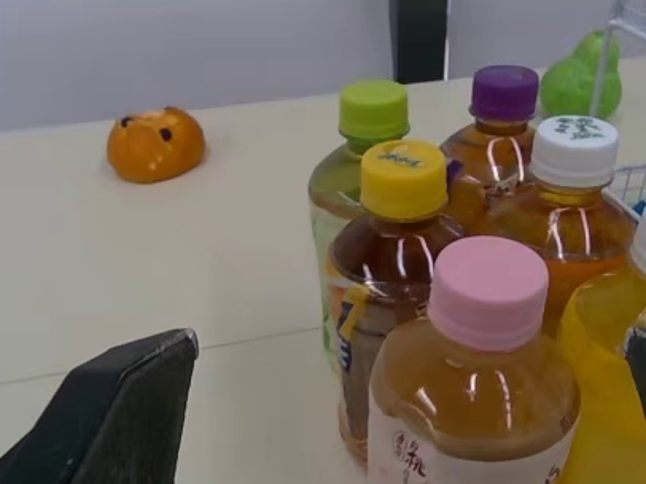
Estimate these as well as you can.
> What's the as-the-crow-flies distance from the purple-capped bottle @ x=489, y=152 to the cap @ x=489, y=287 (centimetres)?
14.9 centimetres
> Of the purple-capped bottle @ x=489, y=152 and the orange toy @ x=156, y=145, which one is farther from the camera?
the orange toy
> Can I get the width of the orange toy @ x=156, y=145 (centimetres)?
8.3 centimetres
